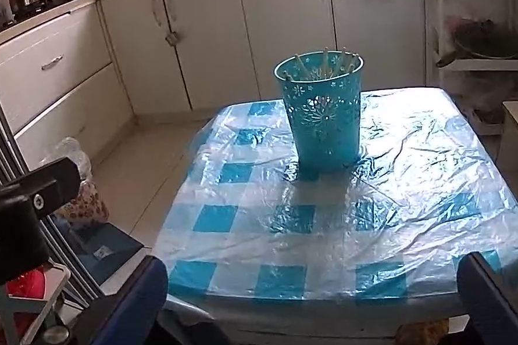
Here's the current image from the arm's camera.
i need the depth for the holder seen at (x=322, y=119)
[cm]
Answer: ~50.1 cm
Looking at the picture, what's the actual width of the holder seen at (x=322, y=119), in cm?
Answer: ~10.8 cm
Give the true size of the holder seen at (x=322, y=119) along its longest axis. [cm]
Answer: ~19.7 cm
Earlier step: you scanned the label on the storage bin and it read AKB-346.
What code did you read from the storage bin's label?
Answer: AKB-346
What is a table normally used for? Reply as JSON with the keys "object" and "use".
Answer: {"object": "table", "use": "holding things such as food, dishes or work items at a convenient height"}
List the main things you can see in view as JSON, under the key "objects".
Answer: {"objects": ["table", "checked plastic tablecloth", "teal container with thin sticks", "white cabinets", "drawers", "plastic bag", "tiled floor", "shelf"]}
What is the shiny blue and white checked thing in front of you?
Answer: A plastic tablecloth
